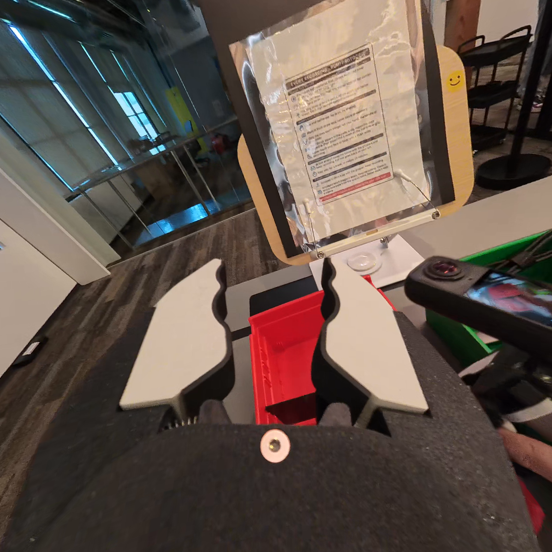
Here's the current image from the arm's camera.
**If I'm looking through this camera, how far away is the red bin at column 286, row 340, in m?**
About 0.446 meters

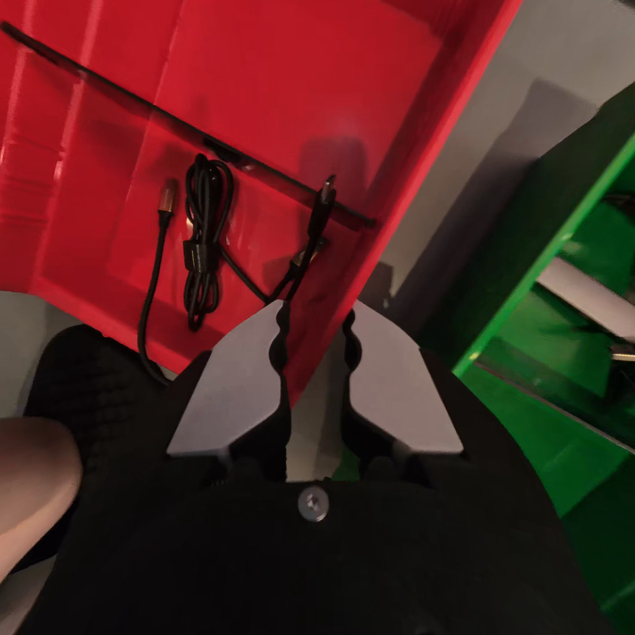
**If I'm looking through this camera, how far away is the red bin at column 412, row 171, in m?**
About 0.102 meters

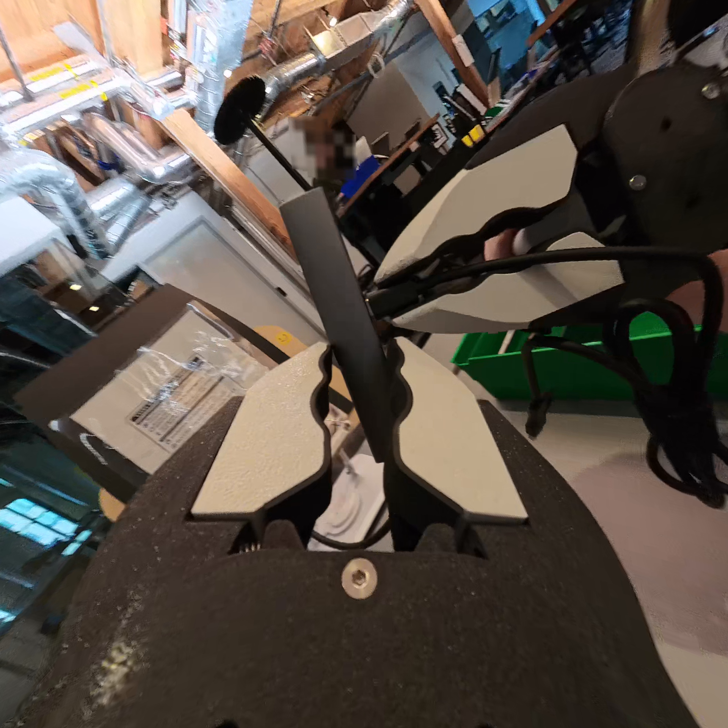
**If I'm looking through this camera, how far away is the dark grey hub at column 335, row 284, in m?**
About 0.128 meters

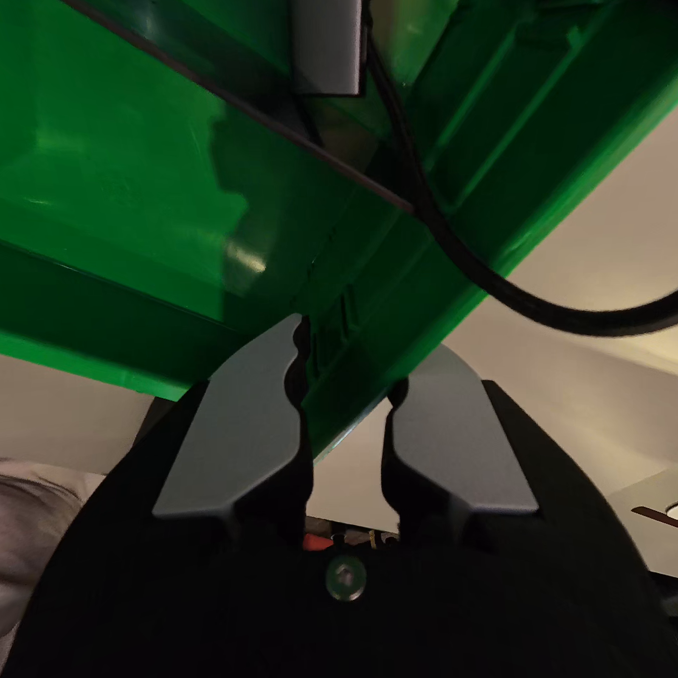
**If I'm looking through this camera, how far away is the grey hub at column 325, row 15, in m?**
About 0.088 meters

